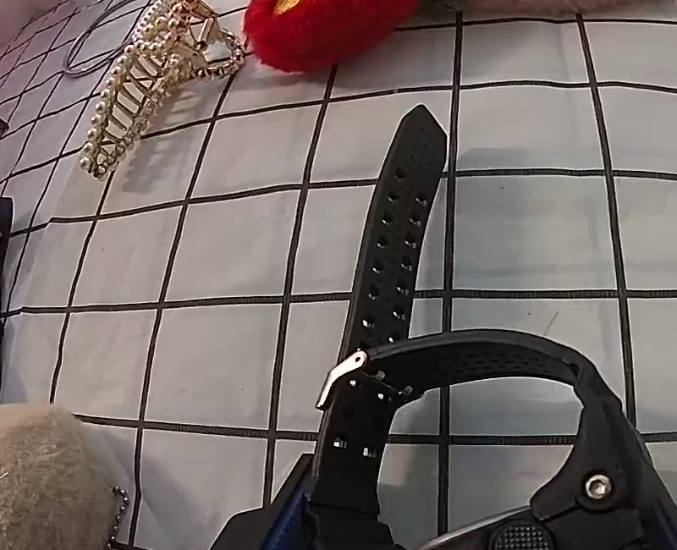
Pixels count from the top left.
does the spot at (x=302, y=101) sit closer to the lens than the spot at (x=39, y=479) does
No
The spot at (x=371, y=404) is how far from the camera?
I'd say 4 inches.
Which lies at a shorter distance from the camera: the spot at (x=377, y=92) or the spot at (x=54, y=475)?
Looks like the spot at (x=54, y=475).
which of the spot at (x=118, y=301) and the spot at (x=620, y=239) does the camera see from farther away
The spot at (x=118, y=301) is farther.
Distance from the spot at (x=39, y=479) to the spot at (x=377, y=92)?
6 inches
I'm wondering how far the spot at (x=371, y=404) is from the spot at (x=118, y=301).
Roughly 4 inches.
